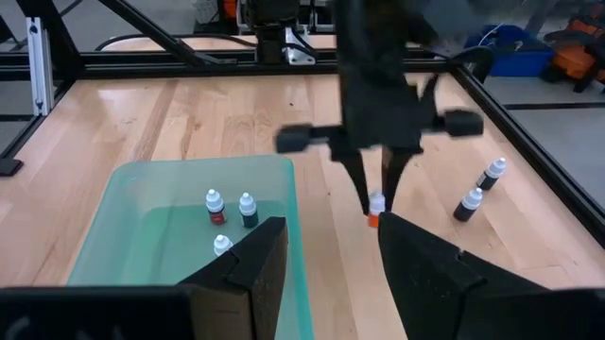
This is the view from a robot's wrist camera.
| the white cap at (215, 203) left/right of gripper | left |
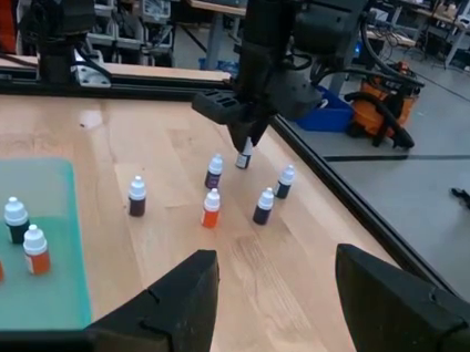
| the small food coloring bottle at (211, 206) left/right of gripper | left |
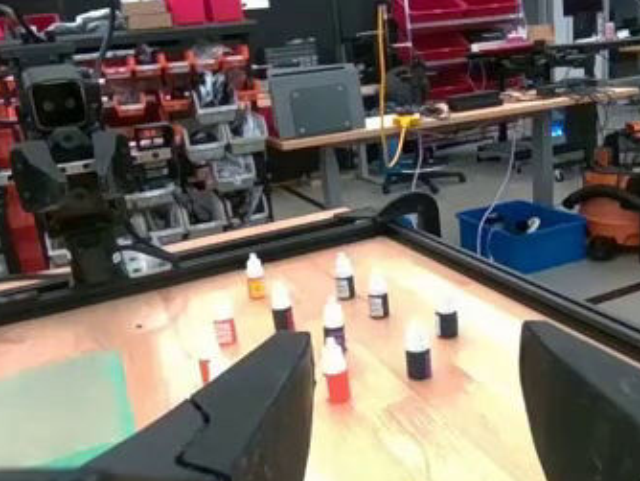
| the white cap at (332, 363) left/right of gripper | left |
